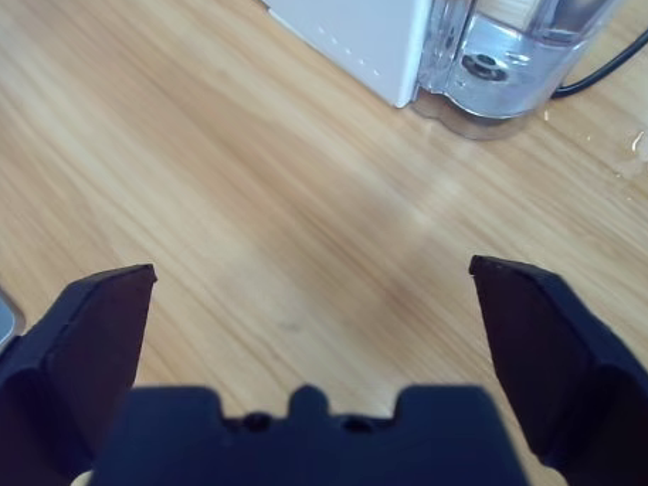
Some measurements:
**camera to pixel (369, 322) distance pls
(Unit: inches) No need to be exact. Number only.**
10

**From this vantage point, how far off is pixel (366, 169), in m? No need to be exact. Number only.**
0.28

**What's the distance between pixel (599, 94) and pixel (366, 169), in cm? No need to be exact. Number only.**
15

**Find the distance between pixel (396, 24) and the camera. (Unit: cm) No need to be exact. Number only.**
23

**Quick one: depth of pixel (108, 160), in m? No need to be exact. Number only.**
0.30

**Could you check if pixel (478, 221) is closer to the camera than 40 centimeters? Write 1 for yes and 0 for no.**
1

